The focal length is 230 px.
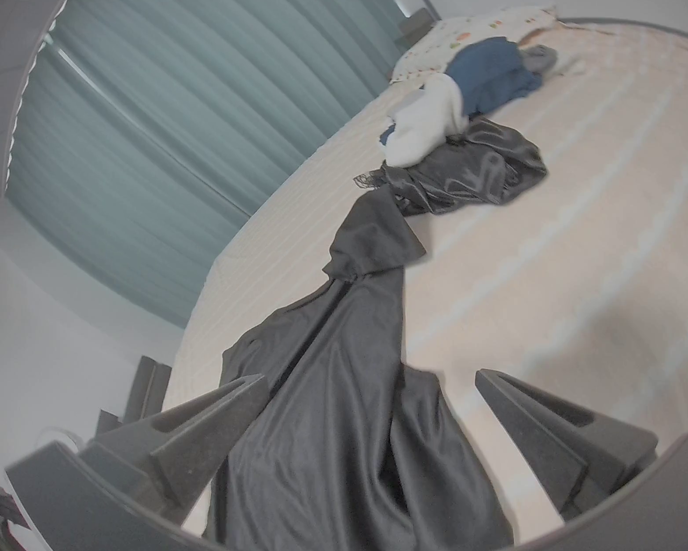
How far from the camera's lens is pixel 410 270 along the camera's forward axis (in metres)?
0.265

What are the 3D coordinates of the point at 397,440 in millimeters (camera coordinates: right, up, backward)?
(42, -139, -165)

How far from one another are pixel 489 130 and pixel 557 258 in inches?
6.80

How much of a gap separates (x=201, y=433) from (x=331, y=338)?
23.8cm

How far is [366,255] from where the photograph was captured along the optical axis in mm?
267

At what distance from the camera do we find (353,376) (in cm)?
23.5

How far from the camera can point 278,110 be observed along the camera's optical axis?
1.187 meters

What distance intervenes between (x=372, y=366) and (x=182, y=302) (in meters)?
2.481

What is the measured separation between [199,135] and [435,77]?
154.1 centimetres

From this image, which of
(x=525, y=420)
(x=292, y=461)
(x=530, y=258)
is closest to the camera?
(x=525, y=420)

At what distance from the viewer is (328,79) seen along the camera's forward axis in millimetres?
1105

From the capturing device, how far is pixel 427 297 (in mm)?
230

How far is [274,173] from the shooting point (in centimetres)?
145.2

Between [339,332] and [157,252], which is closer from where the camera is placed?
[339,332]

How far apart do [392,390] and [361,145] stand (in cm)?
67.8

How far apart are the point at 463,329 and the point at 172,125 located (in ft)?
6.002

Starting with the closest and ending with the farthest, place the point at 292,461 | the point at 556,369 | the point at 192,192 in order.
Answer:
the point at 556,369 < the point at 292,461 < the point at 192,192

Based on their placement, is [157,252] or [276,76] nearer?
[276,76]

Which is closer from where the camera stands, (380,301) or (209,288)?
(380,301)

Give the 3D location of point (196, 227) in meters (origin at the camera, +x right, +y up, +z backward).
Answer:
(-1.152, 0.358, -1.595)

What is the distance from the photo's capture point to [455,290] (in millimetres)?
210

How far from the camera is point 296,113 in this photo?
48.04 inches

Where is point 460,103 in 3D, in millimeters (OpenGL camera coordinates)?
(165, 249, -251)
